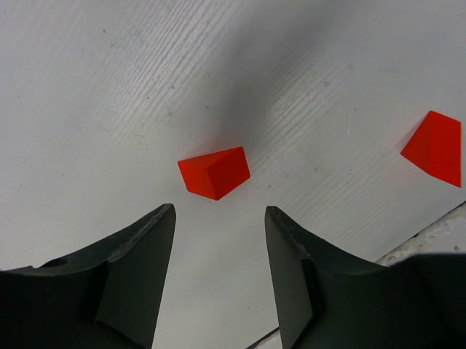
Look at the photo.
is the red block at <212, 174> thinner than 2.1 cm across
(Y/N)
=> N.
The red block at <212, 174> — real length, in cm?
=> 4.7 cm.
